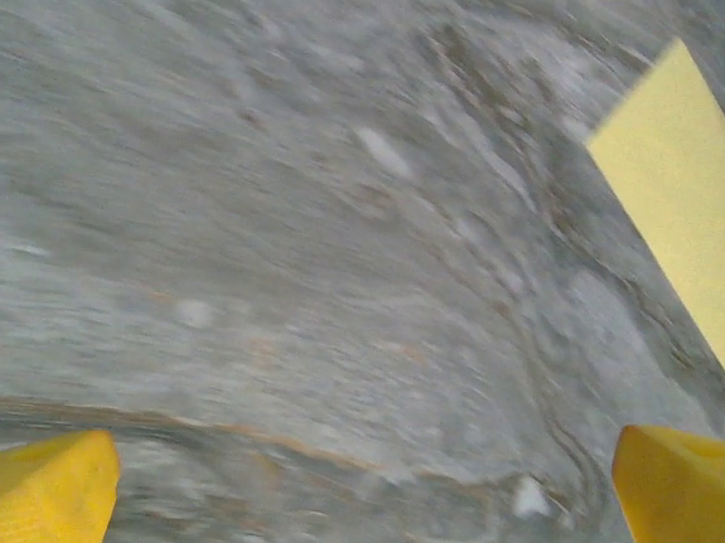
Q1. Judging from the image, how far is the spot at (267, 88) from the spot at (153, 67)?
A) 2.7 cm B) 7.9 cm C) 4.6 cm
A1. C) 4.6 cm

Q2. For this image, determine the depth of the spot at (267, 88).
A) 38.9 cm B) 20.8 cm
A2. B) 20.8 cm

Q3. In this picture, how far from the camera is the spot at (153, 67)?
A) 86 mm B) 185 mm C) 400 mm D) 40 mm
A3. B) 185 mm

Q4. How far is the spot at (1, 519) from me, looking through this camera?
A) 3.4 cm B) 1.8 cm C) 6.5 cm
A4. C) 6.5 cm

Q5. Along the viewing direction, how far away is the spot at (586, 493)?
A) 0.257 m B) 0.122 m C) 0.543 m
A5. A) 0.257 m

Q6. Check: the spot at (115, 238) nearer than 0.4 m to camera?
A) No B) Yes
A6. B) Yes

